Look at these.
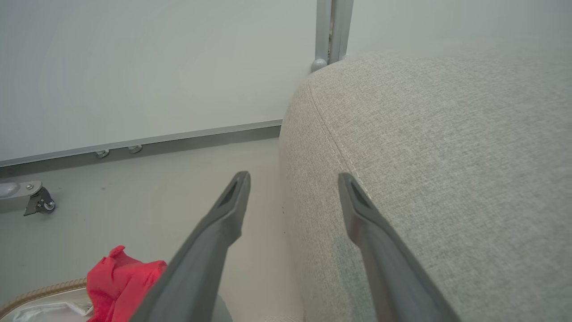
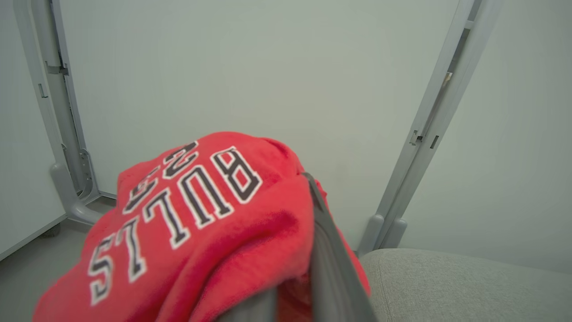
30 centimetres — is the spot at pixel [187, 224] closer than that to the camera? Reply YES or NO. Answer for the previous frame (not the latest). NO
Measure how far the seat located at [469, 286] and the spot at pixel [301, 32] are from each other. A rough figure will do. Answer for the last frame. 59 centimetres
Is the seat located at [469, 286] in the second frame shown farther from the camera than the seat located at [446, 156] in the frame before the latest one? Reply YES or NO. YES
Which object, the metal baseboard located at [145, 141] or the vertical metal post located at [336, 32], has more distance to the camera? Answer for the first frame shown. The metal baseboard
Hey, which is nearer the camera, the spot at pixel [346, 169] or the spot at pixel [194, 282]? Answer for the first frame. The spot at pixel [194, 282]
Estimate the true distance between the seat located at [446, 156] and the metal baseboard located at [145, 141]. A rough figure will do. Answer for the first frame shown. 71 centimetres
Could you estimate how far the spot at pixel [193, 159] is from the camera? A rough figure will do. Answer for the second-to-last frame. 68 centimetres
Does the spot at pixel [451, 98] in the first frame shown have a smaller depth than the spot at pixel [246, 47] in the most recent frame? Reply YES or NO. YES
